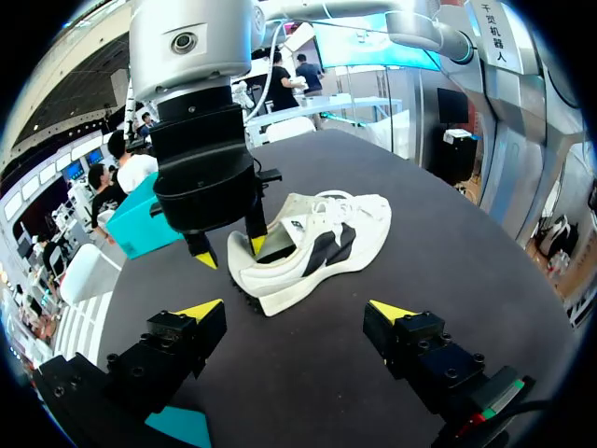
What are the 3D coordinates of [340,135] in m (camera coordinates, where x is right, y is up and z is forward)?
(0.211, 0.451, 0.872)

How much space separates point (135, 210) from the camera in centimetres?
36.8

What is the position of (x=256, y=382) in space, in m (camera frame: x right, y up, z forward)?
(-0.051, -0.193, 0.189)

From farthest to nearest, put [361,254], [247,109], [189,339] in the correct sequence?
[247,109]
[361,254]
[189,339]

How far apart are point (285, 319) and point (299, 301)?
35mm

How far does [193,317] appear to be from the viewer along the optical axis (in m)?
0.070

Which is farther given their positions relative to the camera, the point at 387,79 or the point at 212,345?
the point at 387,79

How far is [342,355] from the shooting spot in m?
0.202

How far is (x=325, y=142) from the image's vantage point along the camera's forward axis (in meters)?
0.820

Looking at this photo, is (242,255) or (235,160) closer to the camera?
(235,160)

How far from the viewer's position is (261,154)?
85.2cm

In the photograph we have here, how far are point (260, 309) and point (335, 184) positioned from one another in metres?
0.373

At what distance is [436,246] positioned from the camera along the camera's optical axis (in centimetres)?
28.9

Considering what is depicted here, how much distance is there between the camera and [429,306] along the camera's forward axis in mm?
216

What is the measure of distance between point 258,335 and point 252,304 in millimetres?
52

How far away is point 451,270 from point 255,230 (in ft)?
1.014

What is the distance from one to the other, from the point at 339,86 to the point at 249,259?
5376mm

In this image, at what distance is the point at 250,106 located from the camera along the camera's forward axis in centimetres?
299.2

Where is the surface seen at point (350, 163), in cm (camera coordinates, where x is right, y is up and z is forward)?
(17.3, 20.9, 59.8)

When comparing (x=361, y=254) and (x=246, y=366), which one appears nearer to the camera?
(x=246, y=366)

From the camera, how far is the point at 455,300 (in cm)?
20.6

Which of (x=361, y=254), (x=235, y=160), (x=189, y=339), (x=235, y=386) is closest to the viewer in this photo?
(x=189, y=339)

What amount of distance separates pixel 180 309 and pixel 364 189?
485 mm
